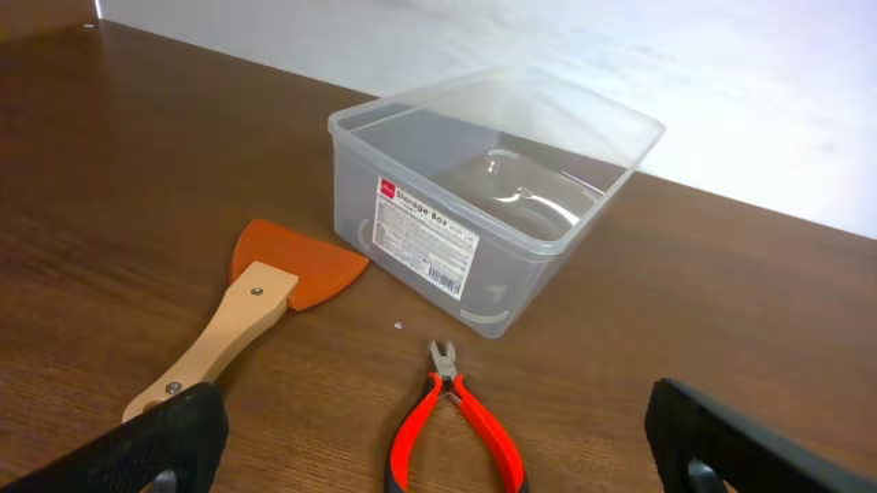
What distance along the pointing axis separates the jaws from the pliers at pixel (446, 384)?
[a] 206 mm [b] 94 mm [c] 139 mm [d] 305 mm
[c]
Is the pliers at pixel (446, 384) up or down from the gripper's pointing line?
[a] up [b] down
[b]
